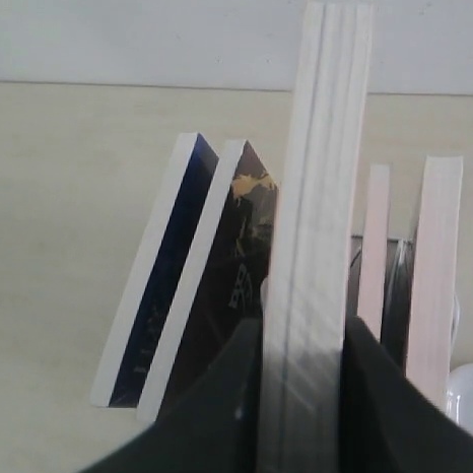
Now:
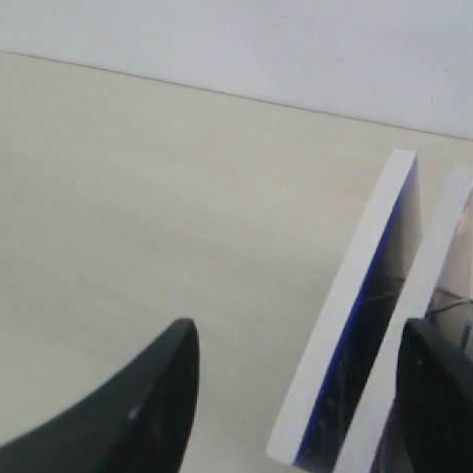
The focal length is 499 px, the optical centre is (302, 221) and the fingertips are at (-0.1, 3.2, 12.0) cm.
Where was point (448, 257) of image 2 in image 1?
[224, 213]
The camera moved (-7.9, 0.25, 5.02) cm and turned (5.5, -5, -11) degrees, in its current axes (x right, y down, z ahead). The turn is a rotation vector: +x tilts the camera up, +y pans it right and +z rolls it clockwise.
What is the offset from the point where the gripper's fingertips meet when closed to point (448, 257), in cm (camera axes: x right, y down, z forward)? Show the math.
Match in image 1: (224, 213)
Lens distortion: small
With the camera's turn undone = (224, 213) rotated by (-5.5, 5, 11) degrees = (266, 250)
Disparity in x = 266 - 448 = -182 px
Pixels from centre = 266 - 302 = -36 px
Depth = (focal length * move right - pixels from centre * move ahead) / disparity = (499 * (-7.9) - (-36) * 5.02) / (-182) = (-3942.1 - (-180.72)) / (-182) = -3761.38 / (-182) = 20.7 cm
Right of the camera = (x - centre x) * depth / focal length = (448 - 302) * 20.7 / 499 = 6.1 cm
Down from the camera = (y - centre y) * depth / focal length = (257 - 221) * 20.7 / 499 = 1.5 cm
Offset = (right, down, depth) - fingertips = (6.1, 1.5, 20.7) - (-0.1, 3.2, 12.0) = (6.2, -1.7, 8.7) cm
Between the fingers? no
